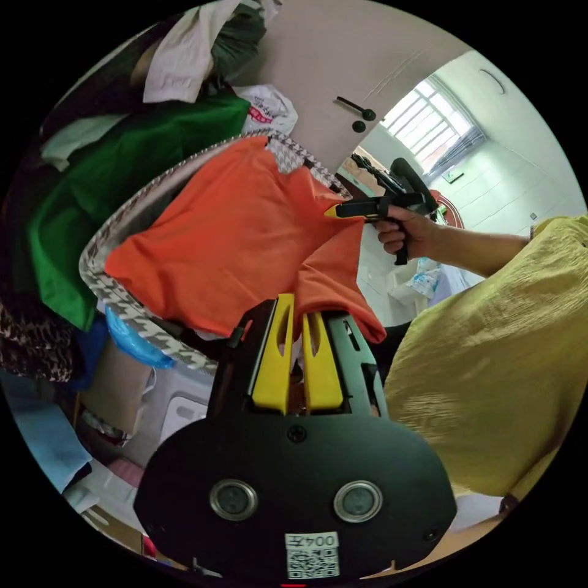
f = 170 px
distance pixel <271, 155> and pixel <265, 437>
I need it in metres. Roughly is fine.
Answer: ~0.67 m
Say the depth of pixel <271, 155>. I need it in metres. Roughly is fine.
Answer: ~0.46 m
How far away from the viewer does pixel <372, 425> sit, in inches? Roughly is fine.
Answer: ~2 in
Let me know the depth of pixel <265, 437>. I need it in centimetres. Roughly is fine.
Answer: ~4 cm
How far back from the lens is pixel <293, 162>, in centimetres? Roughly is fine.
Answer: ~53 cm
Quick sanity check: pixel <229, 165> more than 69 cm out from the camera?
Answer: no
